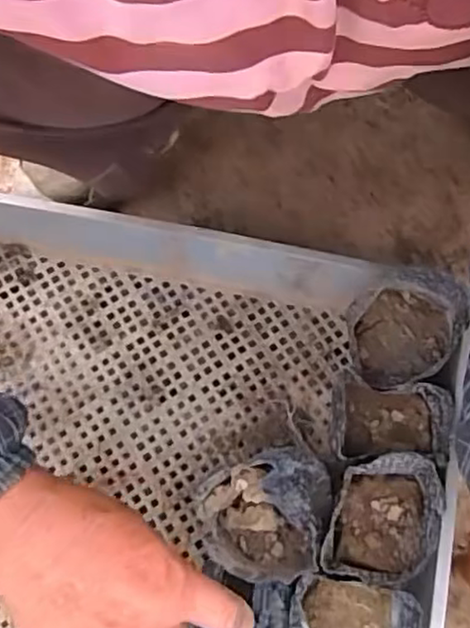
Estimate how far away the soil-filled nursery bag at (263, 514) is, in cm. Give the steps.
Edges: (195, 510), (331, 510)
True size ≈ 8.8 cm
Size in pixels = 331 - 195 = 136 px
Focal length ≈ 660 px
Depth = focal length × true size / size in pixels = 660 × 8.8 / 136 = 42.7 cm
